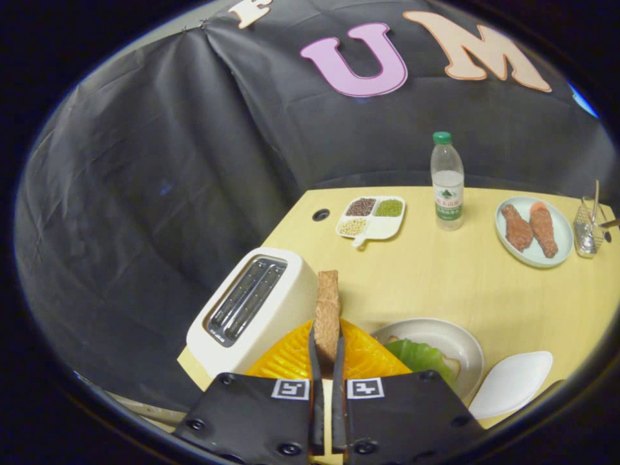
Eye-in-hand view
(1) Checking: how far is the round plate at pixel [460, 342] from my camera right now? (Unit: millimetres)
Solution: 199mm
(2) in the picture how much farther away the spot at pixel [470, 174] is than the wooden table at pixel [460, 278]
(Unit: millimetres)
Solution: 187mm
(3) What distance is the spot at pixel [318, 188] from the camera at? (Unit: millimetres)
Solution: 840mm
